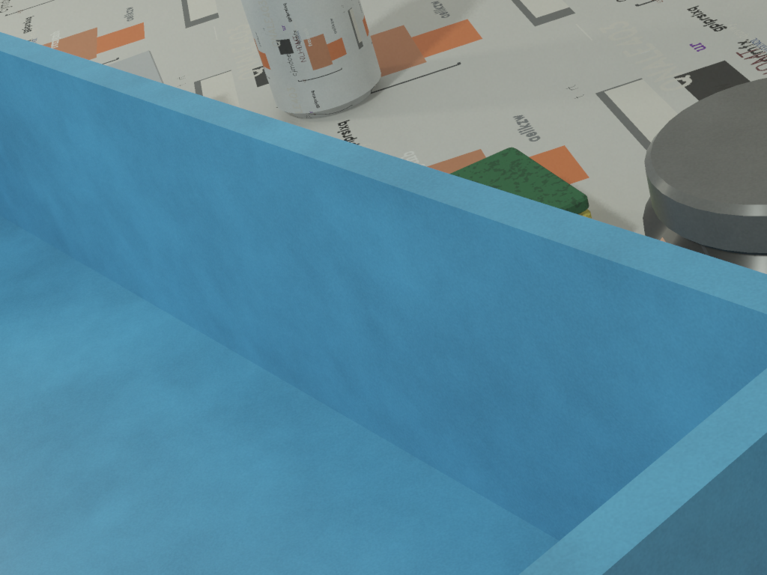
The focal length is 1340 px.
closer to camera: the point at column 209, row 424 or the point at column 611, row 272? the point at column 611, row 272
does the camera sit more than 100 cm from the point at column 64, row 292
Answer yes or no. no
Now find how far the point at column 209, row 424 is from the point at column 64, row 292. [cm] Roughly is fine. roughly 16 cm
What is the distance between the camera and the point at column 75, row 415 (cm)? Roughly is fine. roughly 54 cm
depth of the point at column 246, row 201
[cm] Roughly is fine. roughly 46 cm
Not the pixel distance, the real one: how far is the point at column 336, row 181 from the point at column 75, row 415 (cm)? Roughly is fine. roughly 20 cm
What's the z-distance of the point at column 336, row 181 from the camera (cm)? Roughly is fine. roughly 40 cm
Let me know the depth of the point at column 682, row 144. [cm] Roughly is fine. roughly 37 cm
